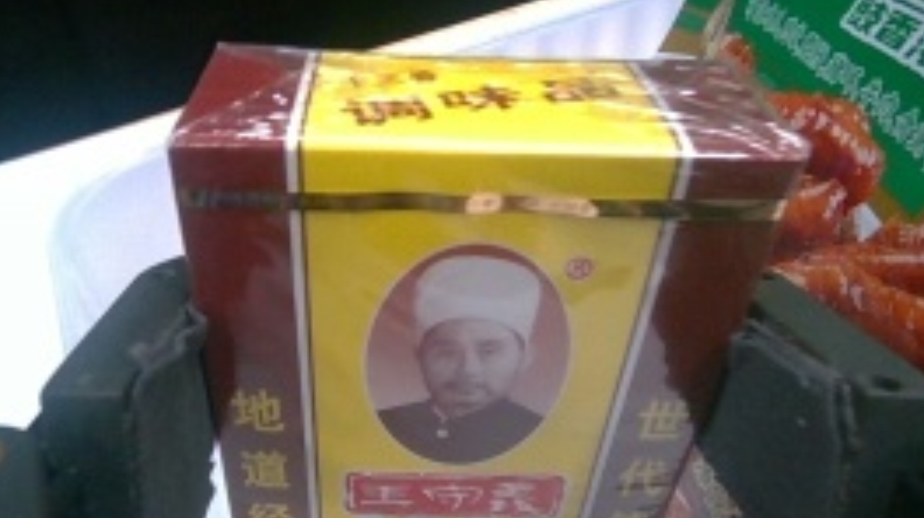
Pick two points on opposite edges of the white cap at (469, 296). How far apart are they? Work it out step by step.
True span ≈ 1.1 cm
Edges: (418, 293), (537, 301)
Apparent span = √((537 − 418)² + (301 − 293)²) = 119 px
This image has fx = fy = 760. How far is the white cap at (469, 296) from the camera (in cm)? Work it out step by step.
Depth = focal length × true span ÷ apparent span = 760 × 1.1 ÷ 119 = 7.0 cm
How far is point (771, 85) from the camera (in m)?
0.14
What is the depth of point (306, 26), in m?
1.22
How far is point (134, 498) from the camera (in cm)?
6.8
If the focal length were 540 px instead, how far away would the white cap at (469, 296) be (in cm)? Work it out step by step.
Depth = focal length × true span ÷ apparent span = 540 × 1.1 ÷ 119 = 5.0 cm
